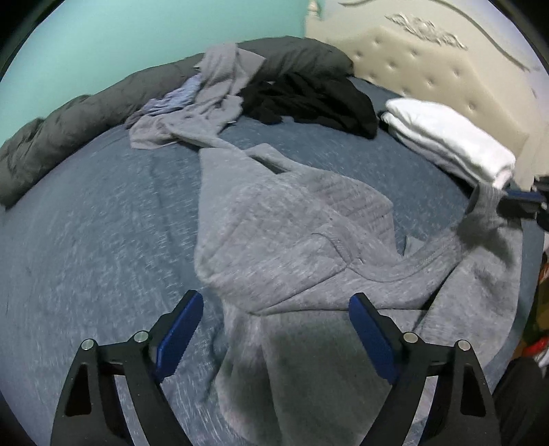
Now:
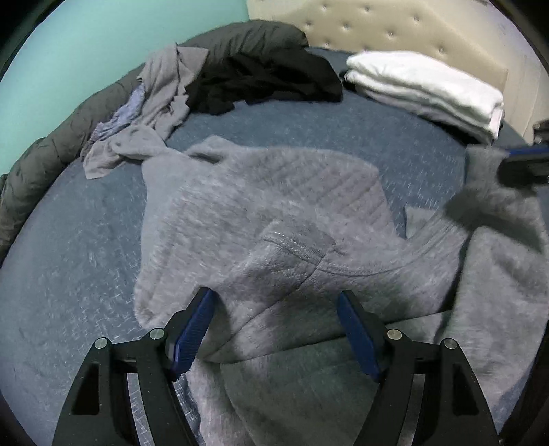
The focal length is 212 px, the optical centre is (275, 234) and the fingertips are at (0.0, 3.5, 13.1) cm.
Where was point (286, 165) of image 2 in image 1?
[332, 186]
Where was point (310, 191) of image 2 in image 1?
[343, 208]
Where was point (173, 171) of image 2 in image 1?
[236, 165]
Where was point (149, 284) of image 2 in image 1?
[212, 246]
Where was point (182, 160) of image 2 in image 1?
[245, 158]
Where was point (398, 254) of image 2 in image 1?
[402, 267]
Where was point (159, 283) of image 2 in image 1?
[222, 247]
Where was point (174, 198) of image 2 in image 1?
[249, 187]
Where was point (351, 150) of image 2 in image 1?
[374, 184]
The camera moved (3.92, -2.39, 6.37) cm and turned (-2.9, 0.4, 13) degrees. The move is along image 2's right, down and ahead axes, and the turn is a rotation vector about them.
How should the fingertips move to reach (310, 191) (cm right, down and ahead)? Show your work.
Same point in image 1: (343, 208)
Lens distortion: too large to triangulate
Estimated depth ≈ 16.4 cm
Right of the camera = (x - centre x) * depth / focal length = (310 - 275) * 16.4 / 212 = 2.7 cm
Down from the camera = (y - centre y) * depth / focal length = (191 - 234) * 16.4 / 212 = -3.3 cm
Offset = (right, down, depth) - fingertips = (2.7, -3.3, 16.4) - (0.0, 3.5, 13.1) = (2.7, -6.8, 3.3) cm
Between the fingers? no
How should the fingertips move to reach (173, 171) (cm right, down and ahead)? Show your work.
Same point in image 1: (236, 165)
Lens distortion: too large to triangulate
Estimated depth ≈ 21.3 cm
Right of the camera ≈ -11.5 cm
Down from the camera ≈ -7.1 cm
Offset = (right, down, depth) - fingertips = (-11.5, -7.1, 21.3) - (0.0, 3.5, 13.1) = (-11.5, -10.6, 8.2) cm
Between the fingers? no
